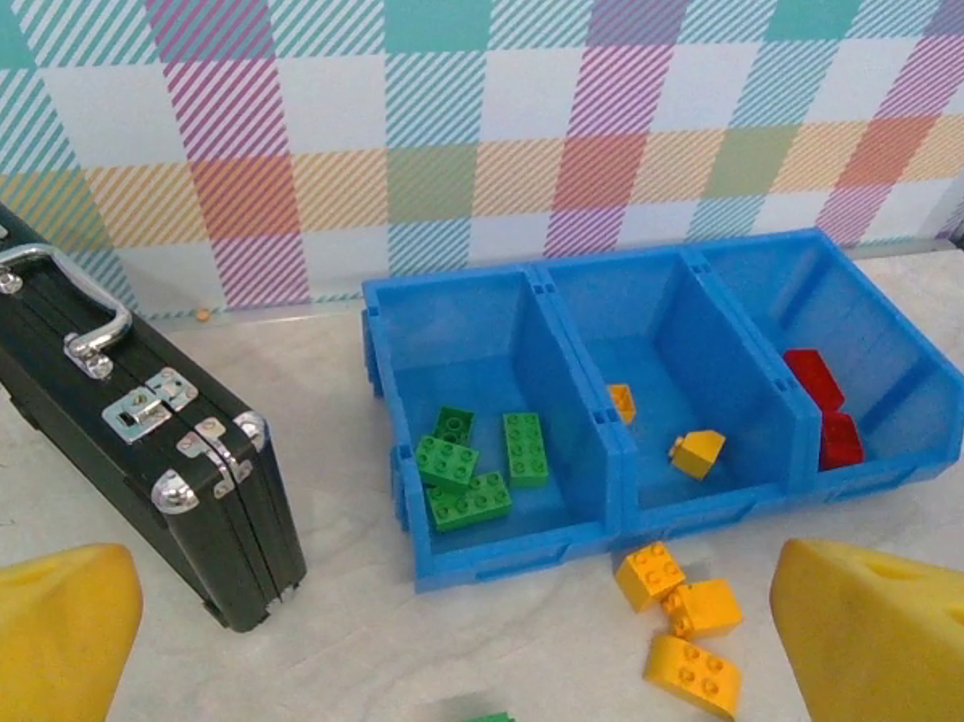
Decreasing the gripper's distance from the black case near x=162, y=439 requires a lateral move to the left.
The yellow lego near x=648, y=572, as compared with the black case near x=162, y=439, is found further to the right in the image.
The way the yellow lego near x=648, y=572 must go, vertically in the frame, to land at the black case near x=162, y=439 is up.
